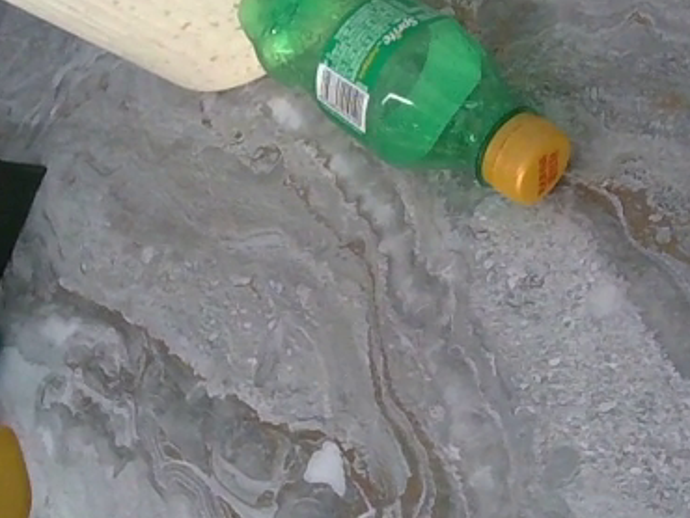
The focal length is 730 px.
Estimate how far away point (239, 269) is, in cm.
35.7
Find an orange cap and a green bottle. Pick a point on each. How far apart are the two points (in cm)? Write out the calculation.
Orange cap: pixel (528, 155), depth ≈ 24.4 cm
Green bottle: pixel (390, 66), depth ≈ 26.5 cm
Difference across the image ≈ 5.7 cm
Depth difference = 26.5 - 24.4 = 2.1 cm
Distance = sqrt(difference across the image^2 + depth difference^2) = sqrt(5.7^2 + 2.1^2) = 6.1 cm
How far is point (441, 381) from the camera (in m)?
0.269
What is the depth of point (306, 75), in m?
0.291
